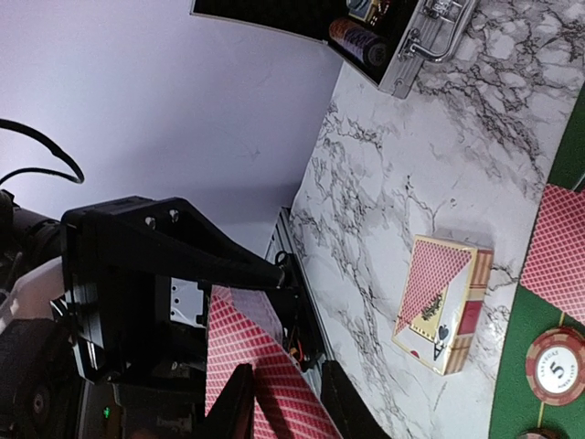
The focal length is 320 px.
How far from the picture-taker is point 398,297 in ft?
0.882

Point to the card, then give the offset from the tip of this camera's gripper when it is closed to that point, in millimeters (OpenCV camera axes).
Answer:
[275, 385], offset (-4, -2, -9)

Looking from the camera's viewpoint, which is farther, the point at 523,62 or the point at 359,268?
the point at 359,268

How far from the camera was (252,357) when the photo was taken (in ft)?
0.308

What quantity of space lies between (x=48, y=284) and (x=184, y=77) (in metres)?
0.415

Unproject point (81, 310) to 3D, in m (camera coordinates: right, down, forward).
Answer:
(-0.099, 0.045, 0.127)

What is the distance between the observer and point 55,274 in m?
0.129

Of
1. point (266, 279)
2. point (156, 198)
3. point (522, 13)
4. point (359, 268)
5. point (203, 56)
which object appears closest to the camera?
point (266, 279)

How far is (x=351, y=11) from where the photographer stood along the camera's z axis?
363 mm

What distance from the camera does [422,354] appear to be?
20.1 centimetres

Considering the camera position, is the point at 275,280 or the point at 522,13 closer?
the point at 275,280

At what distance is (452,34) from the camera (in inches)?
8.33

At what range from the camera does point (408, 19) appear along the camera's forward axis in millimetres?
234

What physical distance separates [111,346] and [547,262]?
0.774ft

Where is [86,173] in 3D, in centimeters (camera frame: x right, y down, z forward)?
(-36.4, -8.1, 49.6)

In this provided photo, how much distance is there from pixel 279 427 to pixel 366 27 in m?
0.400

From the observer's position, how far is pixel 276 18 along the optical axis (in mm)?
387

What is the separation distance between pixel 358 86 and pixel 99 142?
431 millimetres
